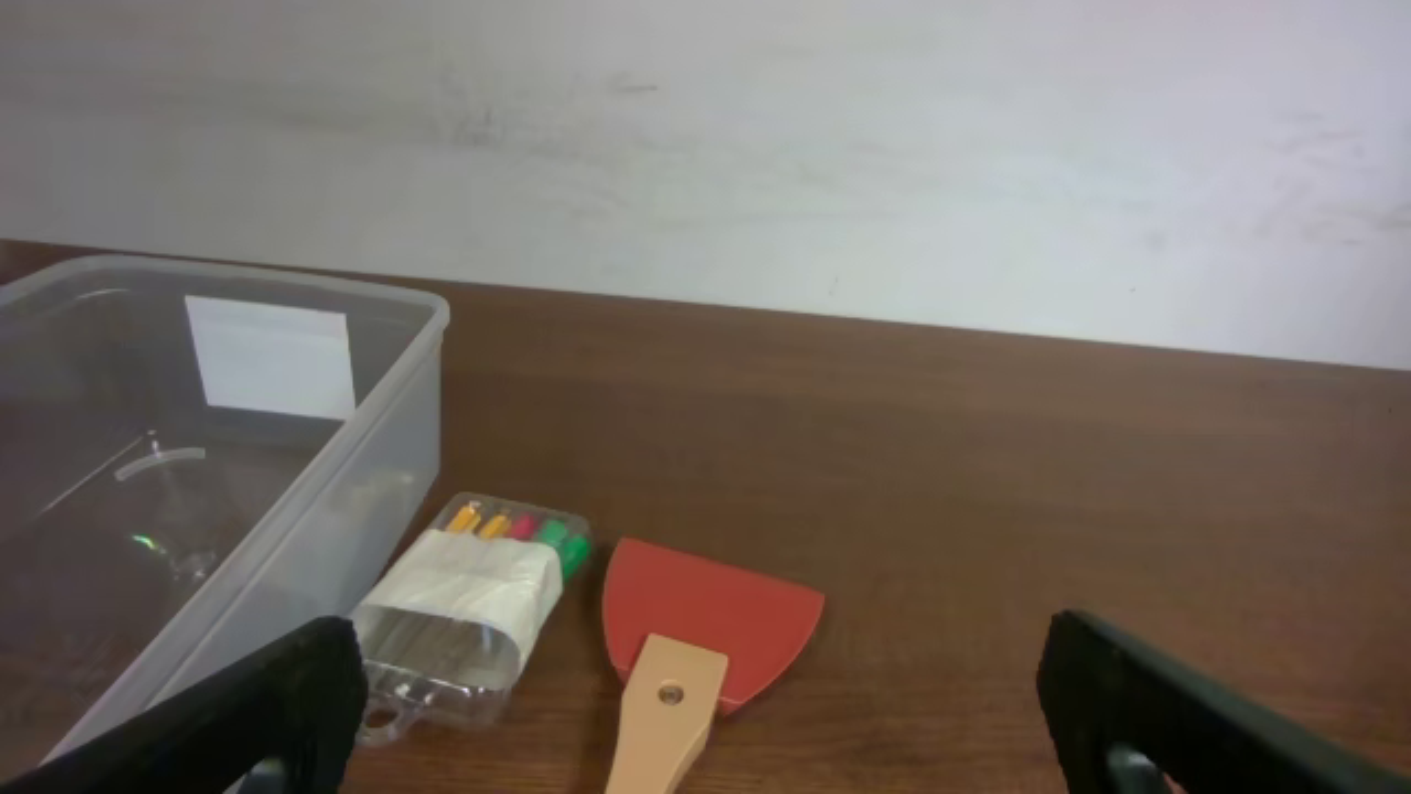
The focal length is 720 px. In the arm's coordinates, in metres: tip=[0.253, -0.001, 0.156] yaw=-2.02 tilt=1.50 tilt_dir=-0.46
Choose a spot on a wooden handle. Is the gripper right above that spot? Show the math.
Wooden handle: at (699, 658)
Spot straight below the gripper: below the image
Error right in the image: about 0.015 m
Error up in the image: about 0.129 m
Image right, in the arm's axes = (cos(yaw), sin(yaw)) = (cos(-2.02), sin(-2.02)) = (-0.434, -0.901)
Image up, in the arm's axes = (-sin(yaw), cos(yaw)) = (0.901, -0.434)
Move = error right * image right + error up * image up = 0.015 * (-0.434, -0.901) + 0.129 * (0.901, -0.434) = (0.110, -0.070) m
Goal = tip + move = (0.253, -0.001) + (0.110, -0.070) = (0.363, -0.071) m
Distance to move = sqrt(0.110^2 + (-0.070)^2) = 0.130 m
Lined up (within 0.02 m)? 0.130 >= 0.02, so no
